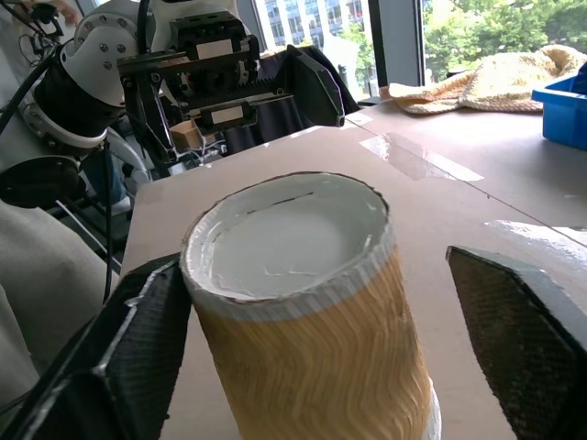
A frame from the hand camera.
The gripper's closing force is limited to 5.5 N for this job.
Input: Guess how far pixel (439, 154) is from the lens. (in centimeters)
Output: 44 cm.
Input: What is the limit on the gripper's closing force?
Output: 5.5 N
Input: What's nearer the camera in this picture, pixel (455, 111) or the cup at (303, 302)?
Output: The cup at (303, 302).
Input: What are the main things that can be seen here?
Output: Brown and white cylindrical object, robot arm, grippers, table, cloth, blue bin, windows
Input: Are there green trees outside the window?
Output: Yes
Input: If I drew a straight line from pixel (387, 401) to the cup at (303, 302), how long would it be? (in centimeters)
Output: 4 cm.
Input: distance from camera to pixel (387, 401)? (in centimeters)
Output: 8 cm.
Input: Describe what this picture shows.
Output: A wood-patterned cylindrical object with a pale top sits between dark gripper fingers over a table, with a robot arm, a cloth and a blue bin by the windows behind it.
